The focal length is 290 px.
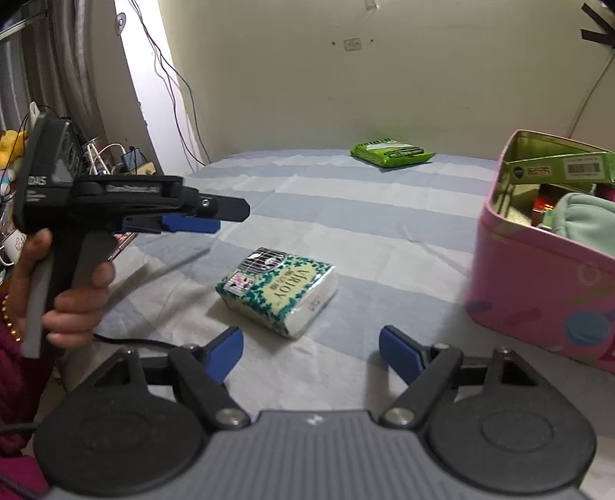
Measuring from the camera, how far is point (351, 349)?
17.8 cm

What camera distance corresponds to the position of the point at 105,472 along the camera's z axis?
1.26 inches

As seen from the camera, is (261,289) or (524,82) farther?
(524,82)

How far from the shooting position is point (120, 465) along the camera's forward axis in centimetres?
3.5

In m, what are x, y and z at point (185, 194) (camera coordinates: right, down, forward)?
(-0.081, -0.047, 0.168)

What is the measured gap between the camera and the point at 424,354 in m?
0.096

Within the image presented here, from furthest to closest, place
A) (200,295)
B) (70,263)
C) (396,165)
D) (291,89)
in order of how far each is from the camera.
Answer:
(291,89) → (396,165) → (200,295) → (70,263)

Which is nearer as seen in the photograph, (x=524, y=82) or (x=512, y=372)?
(x=512, y=372)

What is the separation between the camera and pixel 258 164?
1.786 ft

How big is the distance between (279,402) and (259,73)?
64.0 cm

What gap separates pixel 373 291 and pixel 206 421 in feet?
0.567

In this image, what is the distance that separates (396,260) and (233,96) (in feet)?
2.028

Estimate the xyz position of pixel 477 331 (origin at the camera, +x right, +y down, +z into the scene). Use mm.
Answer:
(108, 42, 162)

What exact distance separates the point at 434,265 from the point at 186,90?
0.820m

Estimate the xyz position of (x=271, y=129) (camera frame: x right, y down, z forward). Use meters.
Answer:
(-0.094, -0.324, 0.617)

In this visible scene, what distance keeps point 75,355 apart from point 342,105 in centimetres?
57.5

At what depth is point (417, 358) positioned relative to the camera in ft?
0.321

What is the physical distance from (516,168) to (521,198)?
0.163 feet

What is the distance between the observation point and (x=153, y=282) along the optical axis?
284mm

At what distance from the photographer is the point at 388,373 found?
15.8cm

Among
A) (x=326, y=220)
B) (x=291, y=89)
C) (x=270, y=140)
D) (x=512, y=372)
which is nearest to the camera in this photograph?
(x=512, y=372)

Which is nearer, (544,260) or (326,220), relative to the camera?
(544,260)

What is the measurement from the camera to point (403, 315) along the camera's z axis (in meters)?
0.190
